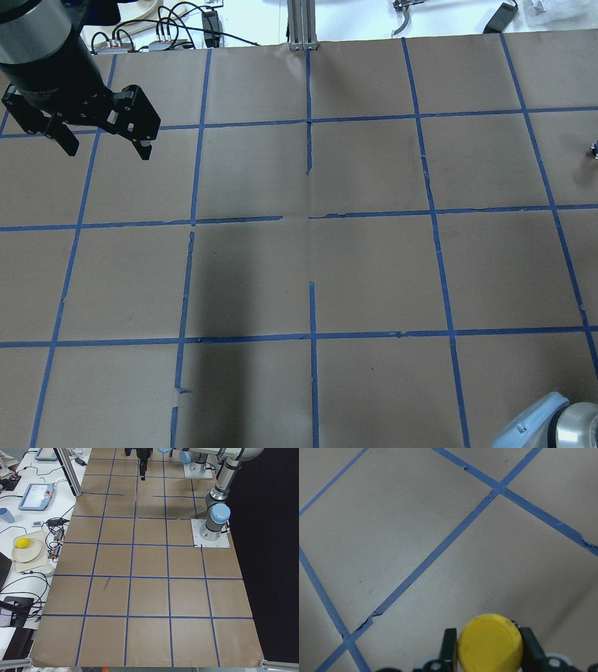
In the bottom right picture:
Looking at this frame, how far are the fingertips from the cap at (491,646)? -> 21 mm.
